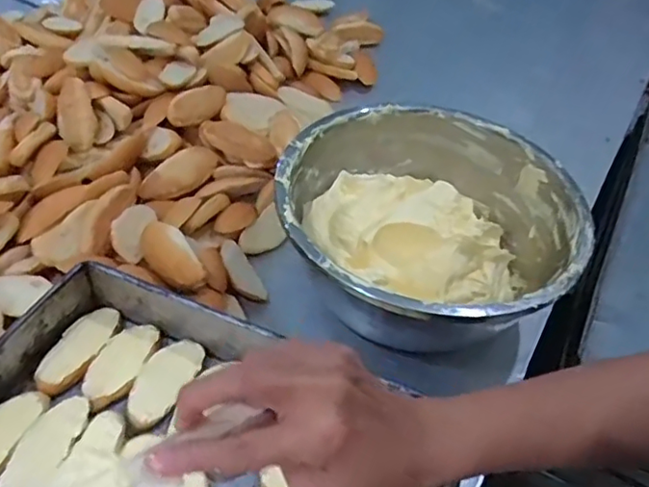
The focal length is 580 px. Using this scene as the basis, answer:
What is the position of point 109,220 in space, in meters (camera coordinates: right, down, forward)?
(-0.213, -0.022, 0.571)

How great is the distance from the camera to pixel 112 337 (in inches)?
20.42

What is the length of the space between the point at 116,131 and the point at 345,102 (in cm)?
33.8

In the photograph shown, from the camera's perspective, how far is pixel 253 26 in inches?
32.63

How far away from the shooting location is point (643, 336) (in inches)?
27.85

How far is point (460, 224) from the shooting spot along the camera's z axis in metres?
0.55

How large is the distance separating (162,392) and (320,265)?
0.17 meters

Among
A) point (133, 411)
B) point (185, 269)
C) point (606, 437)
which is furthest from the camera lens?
point (185, 269)

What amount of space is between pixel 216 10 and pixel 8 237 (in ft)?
1.52

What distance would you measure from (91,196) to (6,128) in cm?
13.0

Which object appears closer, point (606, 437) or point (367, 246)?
point (606, 437)

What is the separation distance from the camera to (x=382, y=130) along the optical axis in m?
0.64

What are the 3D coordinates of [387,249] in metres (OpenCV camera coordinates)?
(0.061, 0.006, 0.558)

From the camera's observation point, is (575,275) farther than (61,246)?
No

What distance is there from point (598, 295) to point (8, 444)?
65.6cm

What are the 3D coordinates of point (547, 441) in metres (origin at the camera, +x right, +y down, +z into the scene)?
(0.131, 0.116, 0.339)

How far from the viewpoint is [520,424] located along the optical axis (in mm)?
337

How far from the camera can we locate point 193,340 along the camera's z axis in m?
0.52

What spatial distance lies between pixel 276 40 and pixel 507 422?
0.69 meters

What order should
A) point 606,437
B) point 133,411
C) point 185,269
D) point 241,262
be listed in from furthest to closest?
point 241,262
point 185,269
point 133,411
point 606,437

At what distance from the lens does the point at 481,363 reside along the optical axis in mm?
556

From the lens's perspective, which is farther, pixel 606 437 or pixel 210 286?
pixel 210 286

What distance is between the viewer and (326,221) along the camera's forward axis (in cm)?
57.9
